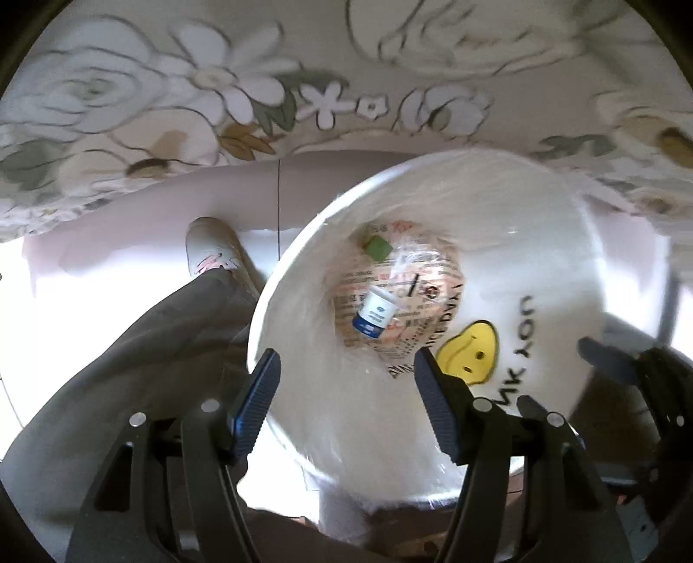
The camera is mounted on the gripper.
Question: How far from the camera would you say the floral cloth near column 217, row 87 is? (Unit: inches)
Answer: Roughly 2.3 in from the viewpoint.

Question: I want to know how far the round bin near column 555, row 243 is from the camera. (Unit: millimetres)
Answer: Estimated at 160 mm.

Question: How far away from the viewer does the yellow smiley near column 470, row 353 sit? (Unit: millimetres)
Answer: Maybe 294 mm.

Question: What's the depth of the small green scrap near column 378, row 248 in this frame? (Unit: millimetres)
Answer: Estimated at 384 mm.

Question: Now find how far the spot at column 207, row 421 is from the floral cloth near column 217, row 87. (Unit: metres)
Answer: I get 0.105 m.

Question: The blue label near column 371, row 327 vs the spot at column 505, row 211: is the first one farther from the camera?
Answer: Yes

